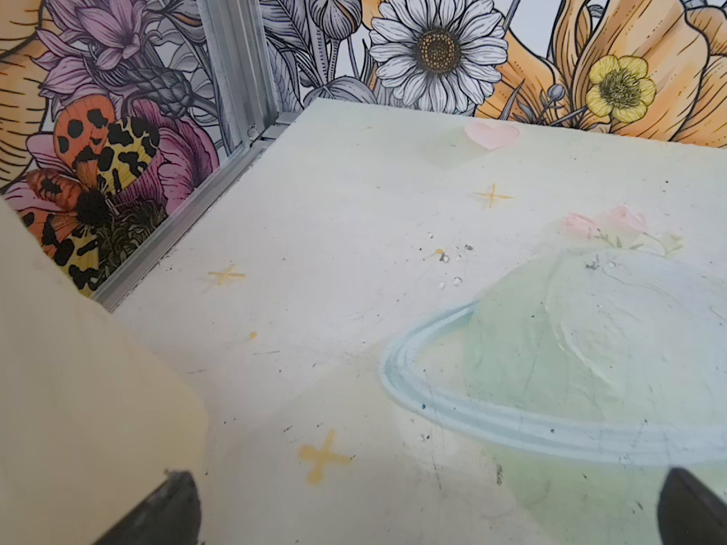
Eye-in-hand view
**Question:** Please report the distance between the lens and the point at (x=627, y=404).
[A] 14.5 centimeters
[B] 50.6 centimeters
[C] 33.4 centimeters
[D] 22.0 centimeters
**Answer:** D

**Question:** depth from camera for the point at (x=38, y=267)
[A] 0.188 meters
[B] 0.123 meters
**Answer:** B

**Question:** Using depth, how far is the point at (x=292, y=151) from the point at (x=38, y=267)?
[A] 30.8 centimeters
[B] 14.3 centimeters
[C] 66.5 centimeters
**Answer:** A

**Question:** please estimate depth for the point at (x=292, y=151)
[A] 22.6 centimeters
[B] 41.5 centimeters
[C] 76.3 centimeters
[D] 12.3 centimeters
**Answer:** B

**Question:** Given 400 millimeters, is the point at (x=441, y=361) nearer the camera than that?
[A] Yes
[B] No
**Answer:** A

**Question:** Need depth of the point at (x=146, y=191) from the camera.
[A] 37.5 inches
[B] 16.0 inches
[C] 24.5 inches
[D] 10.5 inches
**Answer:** B

